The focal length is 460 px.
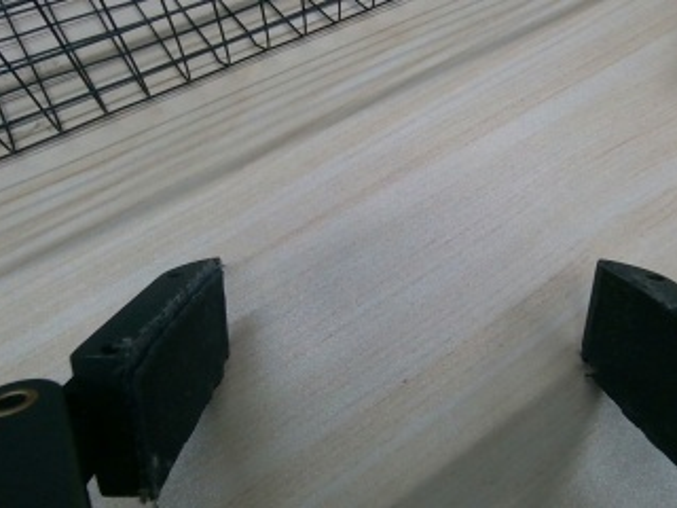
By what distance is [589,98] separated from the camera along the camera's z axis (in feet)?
0.455

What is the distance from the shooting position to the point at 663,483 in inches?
3.49

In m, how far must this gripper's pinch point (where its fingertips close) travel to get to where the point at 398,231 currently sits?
0.015

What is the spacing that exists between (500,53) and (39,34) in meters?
0.158

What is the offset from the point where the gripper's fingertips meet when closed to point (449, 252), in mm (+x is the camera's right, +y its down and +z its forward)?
(12, -8, 3)

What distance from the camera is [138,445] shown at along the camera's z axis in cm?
6.3

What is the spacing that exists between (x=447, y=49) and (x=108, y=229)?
4.66 inches

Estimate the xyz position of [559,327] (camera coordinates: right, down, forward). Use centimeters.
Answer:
(5.2, 1.7, 10.5)

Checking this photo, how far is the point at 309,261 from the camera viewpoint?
0.117 meters

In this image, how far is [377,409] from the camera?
0.327ft

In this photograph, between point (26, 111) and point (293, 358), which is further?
point (26, 111)

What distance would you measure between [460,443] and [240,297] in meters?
0.061

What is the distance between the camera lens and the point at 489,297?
0.110 metres

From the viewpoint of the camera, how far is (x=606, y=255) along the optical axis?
11.3 centimetres

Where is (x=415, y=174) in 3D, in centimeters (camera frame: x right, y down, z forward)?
(2.2, -2.2, 12.8)

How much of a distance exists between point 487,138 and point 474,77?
0.085ft

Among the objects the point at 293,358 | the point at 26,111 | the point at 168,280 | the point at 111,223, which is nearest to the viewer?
the point at 168,280

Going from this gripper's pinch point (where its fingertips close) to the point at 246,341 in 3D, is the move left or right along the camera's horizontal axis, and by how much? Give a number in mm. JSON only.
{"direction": "left", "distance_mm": 38}

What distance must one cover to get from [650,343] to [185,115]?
0.438 ft

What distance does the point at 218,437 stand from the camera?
0.099m

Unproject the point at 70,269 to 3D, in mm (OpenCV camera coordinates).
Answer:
(-68, 4, 120)

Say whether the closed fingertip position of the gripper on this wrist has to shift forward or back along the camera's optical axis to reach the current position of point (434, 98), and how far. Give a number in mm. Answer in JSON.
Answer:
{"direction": "forward", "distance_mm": 29}

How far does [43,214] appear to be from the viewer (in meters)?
0.129

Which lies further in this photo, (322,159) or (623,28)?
(623,28)

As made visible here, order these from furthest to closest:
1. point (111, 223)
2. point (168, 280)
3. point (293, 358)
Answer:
point (111, 223) → point (293, 358) → point (168, 280)

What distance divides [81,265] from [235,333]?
0.045 m
